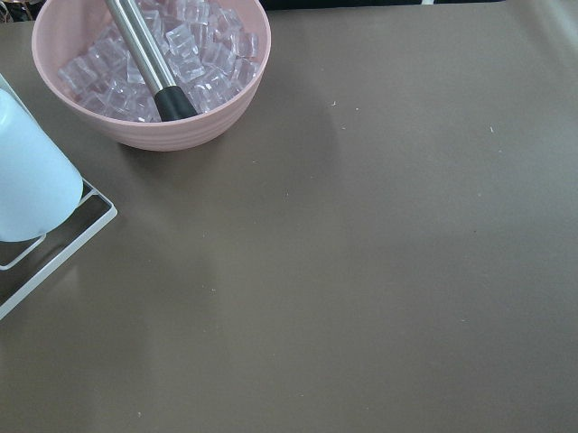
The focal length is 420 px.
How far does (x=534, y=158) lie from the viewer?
468mm

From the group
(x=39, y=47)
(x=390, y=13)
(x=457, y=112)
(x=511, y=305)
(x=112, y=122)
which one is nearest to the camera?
(x=112, y=122)

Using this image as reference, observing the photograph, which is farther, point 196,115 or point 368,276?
point 368,276

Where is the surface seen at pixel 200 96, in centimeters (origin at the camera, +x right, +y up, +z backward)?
(-7.9, 11.0, -37.6)

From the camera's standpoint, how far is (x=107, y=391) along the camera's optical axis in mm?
330

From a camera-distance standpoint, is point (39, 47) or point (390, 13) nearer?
point (39, 47)

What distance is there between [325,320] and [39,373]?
0.235 metres

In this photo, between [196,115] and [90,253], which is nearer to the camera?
[196,115]

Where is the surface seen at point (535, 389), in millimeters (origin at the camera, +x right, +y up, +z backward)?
(215, -149, -365)

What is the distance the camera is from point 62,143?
0.414m

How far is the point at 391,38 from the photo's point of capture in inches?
20.54

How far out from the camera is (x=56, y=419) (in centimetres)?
31.9

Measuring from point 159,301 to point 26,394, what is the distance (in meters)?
0.119

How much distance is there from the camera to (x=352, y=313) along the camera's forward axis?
376 mm

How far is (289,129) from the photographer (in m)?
0.450

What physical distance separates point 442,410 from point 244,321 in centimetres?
18.2

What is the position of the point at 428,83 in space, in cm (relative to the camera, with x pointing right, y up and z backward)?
(16.5, 16.1, -49.8)

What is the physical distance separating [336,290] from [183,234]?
15.0 centimetres

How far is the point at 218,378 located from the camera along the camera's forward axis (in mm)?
342

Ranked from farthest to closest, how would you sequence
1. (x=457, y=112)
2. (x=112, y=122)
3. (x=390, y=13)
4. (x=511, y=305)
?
(x=390, y=13) → (x=457, y=112) → (x=511, y=305) → (x=112, y=122)

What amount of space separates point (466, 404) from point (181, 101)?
1.146 feet

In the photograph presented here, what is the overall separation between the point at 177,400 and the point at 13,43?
1.369 ft

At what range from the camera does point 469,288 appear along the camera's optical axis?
39.8cm
